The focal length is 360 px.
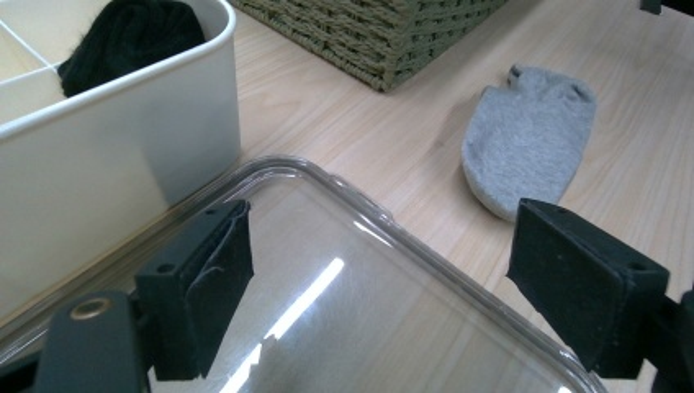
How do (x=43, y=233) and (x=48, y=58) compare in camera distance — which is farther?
(x=48, y=58)

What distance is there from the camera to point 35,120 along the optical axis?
9.6 cm

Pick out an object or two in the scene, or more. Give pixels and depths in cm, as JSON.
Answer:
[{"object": "grey sock", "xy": [531, 135], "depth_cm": 22.9}]

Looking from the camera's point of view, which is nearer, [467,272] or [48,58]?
[467,272]

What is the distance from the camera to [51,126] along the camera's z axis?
0.327 ft

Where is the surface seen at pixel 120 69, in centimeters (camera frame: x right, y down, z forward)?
(-7.9, -4.4, 12.4)

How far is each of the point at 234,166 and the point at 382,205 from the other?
8.2 centimetres

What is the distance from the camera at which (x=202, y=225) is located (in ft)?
0.269

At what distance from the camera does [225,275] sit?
0.259 ft

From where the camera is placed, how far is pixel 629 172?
0.227 metres

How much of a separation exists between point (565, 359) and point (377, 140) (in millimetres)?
145

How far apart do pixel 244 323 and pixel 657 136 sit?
0.302 metres

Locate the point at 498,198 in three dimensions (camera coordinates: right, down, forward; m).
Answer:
(0.081, 0.002, 0.188)

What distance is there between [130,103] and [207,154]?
0.165 feet

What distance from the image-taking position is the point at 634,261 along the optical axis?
2.54 inches

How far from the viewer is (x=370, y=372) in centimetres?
13.9

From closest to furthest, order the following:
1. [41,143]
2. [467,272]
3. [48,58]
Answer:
1. [41,143]
2. [467,272]
3. [48,58]

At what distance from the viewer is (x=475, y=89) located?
0.261m
